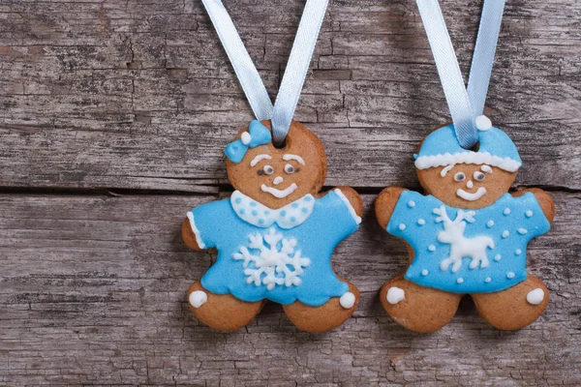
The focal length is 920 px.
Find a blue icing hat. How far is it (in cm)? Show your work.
Location: (456, 154)
Edges: (419, 149), (517, 151)
Apparent span = √((517 − 419)² + (151 − 149)²) = 98 px
Actual span ≈ 4.2 cm
Depth = focal length × actual span ÷ apparent span = 920 × 4.2 ÷ 98 = 39.4 cm
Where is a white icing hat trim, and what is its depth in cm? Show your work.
Location: (467, 160)
Edges: (416, 160), (520, 163)
Apparent span = √((520 − 416)² + (163 − 160)²) = 104 px
Actual span ≈ 4.5 cm
Depth = focal length × actual span ÷ apparent span = 920 × 4.5 ÷ 104 = 39.8 cm
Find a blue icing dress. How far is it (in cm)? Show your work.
Location: (276, 247)
Edges: (204, 247), (357, 227)
Apparent span = √((357 − 204)² + (247 − 227)²) = 154 px
Actual span ≈ 6.6 cm
Depth = focal length × actual span ÷ apparent span = 920 × 6.6 ÷ 154 = 39.4 cm
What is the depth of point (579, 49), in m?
0.422
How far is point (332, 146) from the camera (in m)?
0.419
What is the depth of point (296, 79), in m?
0.405
